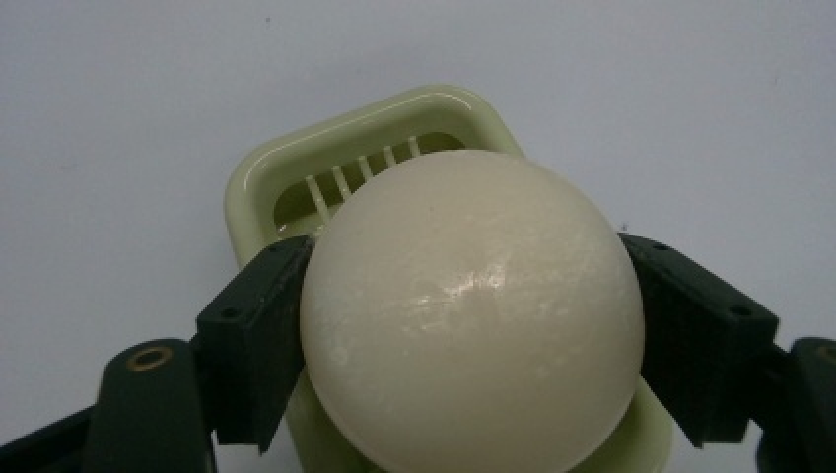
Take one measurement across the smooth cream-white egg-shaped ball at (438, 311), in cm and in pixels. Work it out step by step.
Real size: about 6.1 cm
Opposite edges: (302, 311), (641, 311)
Size in the image = 641 - 302 = 339 px
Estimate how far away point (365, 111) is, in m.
0.131
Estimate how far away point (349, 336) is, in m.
0.071
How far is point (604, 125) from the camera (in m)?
0.166
